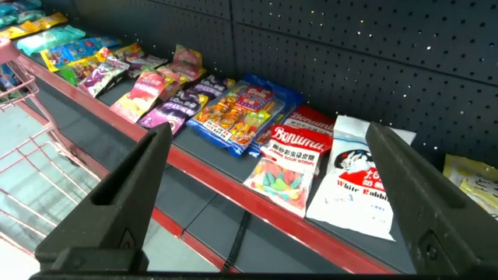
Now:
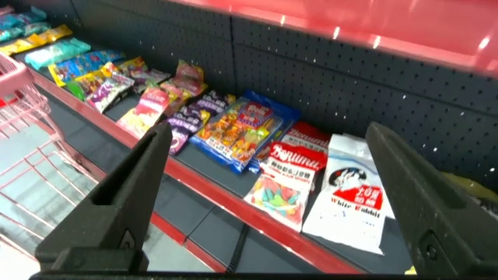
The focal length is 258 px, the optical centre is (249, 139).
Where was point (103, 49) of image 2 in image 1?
[98, 36]
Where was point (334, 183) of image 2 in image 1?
[341, 166]
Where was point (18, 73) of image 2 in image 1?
[2, 45]
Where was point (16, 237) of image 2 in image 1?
[8, 230]
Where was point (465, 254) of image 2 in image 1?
on the gripper
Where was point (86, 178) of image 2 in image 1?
[82, 170]
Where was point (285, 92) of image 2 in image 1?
[288, 74]
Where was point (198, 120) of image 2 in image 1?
[195, 104]
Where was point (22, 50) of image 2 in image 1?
[15, 37]
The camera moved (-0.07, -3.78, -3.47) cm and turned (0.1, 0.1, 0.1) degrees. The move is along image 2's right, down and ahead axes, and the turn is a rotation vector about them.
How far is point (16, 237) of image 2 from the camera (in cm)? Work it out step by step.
Match in image 1: (8, 230)
Lens distortion: small
Corrected for the turn = (8, 230) rotated by (-0.1, -0.1, -0.1) degrees = (7, 231)
Shift in x = 7 - 16 = -9 px, too small to triangulate
Depth ≈ 104.0 cm
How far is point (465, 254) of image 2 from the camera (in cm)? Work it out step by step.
Match in image 1: it moves with the camera, so can't triangulate
Depth ≈ 6.6 cm
